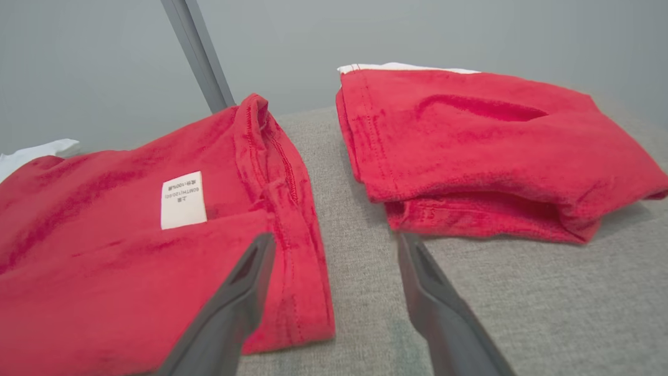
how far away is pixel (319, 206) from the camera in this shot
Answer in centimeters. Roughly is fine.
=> It's 20 centimeters away.
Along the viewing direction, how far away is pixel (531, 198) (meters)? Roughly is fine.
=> Somewhere near 0.15 meters.
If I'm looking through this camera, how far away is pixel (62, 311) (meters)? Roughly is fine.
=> Maybe 0.14 meters.
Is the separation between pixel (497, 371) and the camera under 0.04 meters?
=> No.
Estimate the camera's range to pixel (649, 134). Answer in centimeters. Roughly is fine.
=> The depth is 23 centimeters.
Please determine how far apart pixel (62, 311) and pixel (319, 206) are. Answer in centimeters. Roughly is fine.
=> That's roughly 14 centimeters.
